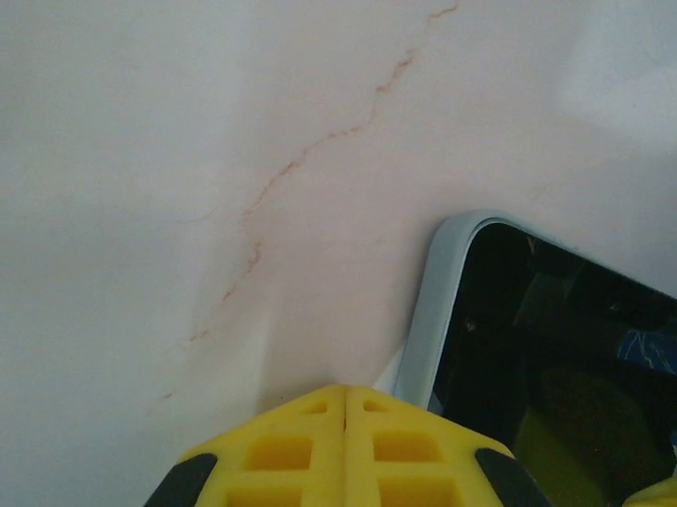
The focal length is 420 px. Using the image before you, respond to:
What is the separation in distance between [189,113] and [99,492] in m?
0.071

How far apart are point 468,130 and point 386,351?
6.5 centimetres

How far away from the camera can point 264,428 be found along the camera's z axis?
7.2 centimetres

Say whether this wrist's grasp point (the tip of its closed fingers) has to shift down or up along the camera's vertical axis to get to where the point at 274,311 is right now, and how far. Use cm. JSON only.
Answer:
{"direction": "up", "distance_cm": 2.2}

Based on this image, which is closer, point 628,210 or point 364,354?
point 364,354

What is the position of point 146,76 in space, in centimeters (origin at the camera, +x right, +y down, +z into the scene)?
(-3.6, -3.3, 7.7)

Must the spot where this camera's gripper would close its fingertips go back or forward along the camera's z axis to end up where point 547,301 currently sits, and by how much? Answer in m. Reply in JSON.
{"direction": "forward", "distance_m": 0.029}

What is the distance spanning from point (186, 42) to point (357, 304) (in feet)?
0.215

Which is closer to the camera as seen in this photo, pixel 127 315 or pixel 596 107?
pixel 127 315

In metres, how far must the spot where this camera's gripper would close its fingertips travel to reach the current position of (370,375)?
0.010

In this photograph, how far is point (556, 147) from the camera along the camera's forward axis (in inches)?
5.39

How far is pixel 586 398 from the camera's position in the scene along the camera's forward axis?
0.425 ft

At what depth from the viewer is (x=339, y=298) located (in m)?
0.096

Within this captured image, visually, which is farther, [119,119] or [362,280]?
[362,280]

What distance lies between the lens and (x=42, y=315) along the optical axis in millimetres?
69

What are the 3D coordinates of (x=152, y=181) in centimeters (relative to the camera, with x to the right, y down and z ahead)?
(-3.5, -1.3, 7.7)

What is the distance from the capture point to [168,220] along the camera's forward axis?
78 millimetres

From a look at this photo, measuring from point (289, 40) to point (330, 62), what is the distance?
1.1 centimetres

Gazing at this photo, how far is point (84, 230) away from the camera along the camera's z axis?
72 millimetres

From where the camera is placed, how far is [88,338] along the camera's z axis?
0.072 m

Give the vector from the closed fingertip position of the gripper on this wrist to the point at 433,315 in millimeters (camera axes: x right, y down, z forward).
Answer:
(21, -20, 6)

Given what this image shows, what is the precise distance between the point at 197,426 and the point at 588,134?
0.153 m

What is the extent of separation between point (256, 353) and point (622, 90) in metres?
0.166

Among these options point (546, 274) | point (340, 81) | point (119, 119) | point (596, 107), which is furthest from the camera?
point (596, 107)

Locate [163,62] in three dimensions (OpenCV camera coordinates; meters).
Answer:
(-0.033, -0.036, 0.078)

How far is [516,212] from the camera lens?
0.127 metres

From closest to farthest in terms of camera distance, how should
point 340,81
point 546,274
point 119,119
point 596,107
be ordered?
point 119,119
point 340,81
point 546,274
point 596,107
